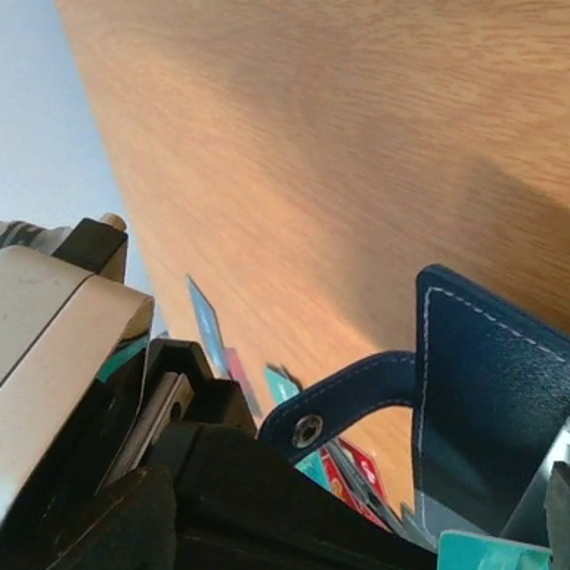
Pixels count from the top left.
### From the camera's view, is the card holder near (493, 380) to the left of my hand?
no

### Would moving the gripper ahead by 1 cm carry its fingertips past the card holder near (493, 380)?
no

